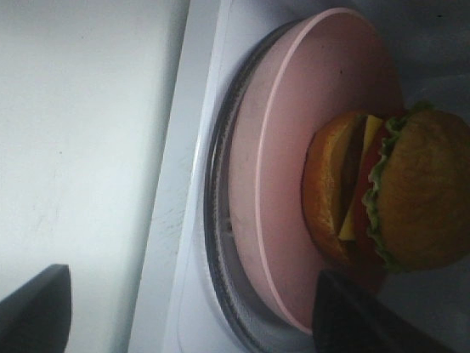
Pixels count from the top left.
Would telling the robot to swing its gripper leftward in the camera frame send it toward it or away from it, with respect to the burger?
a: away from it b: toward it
a: away from it
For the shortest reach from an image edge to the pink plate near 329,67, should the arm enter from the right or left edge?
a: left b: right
b: right
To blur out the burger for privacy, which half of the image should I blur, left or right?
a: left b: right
b: right
